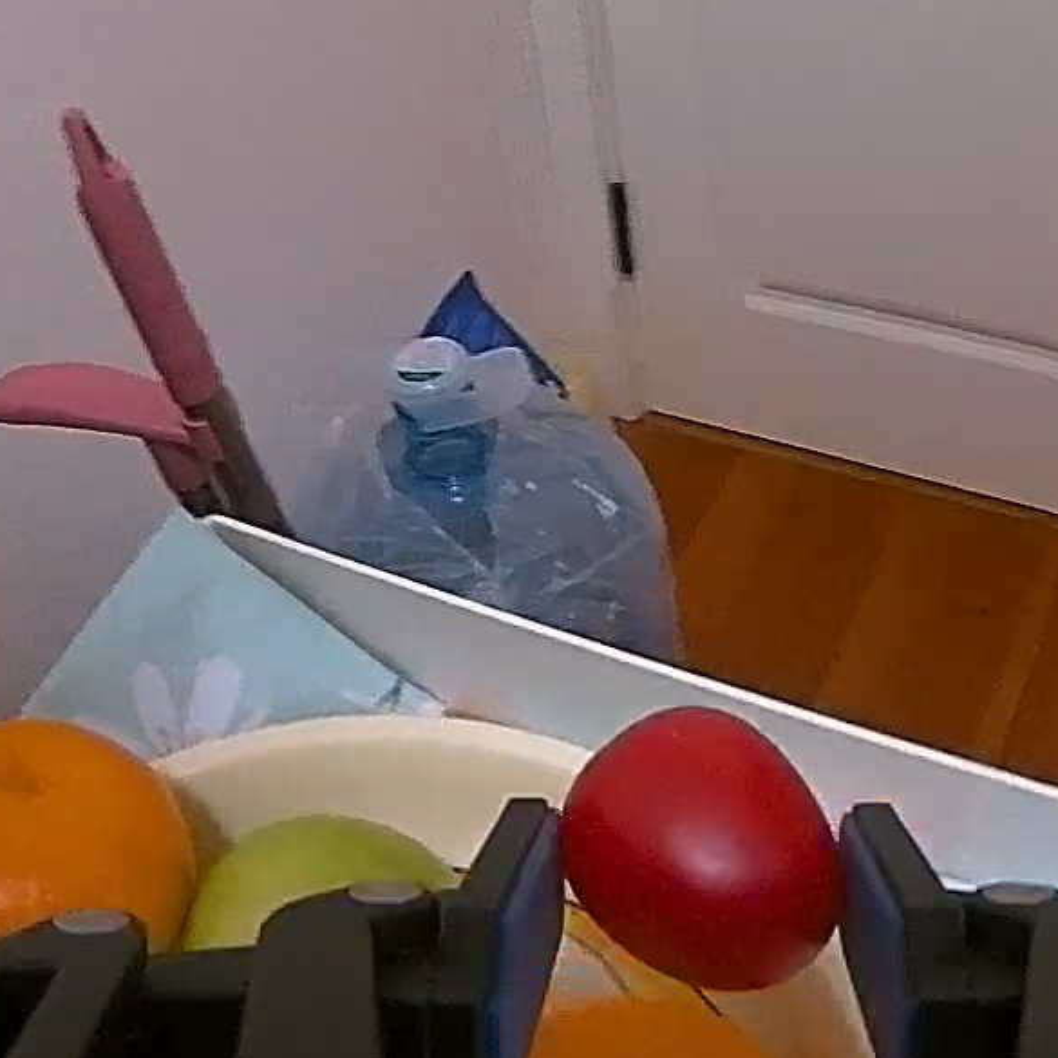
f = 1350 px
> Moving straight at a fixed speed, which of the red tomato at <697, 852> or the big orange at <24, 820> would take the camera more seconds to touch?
The big orange
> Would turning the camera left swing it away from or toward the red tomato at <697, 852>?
Away from
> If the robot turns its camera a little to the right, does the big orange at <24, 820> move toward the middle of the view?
No
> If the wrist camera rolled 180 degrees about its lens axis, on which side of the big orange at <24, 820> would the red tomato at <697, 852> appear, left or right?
Left
